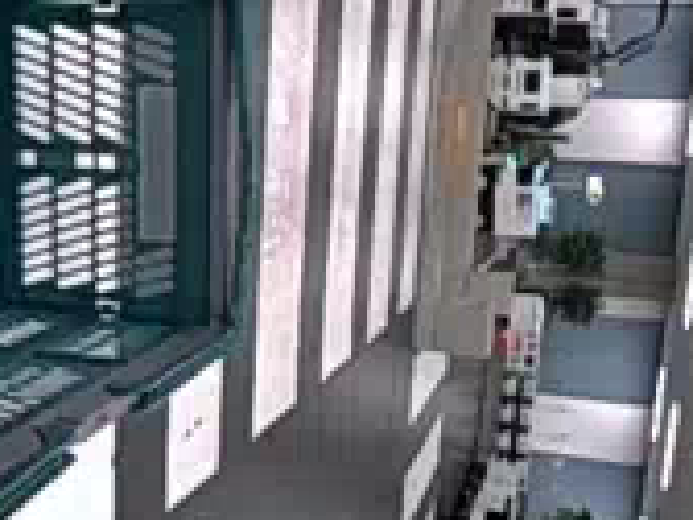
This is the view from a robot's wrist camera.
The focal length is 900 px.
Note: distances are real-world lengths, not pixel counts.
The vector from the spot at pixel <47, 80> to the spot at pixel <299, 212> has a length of 3.16 m.
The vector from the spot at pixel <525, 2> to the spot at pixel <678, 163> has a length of 5.83 m.
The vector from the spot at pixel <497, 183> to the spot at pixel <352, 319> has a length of 4.74 m.
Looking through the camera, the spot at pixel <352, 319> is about 4.78 m away.
